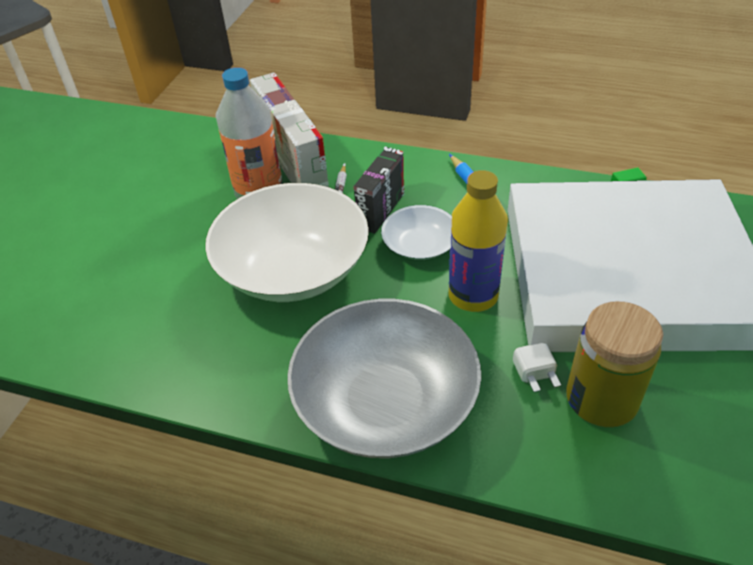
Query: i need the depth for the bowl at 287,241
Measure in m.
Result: 0.901
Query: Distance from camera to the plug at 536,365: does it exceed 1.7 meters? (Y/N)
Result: N
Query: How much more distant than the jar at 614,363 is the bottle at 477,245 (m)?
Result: 0.104
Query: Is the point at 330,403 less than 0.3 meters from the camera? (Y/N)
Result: N
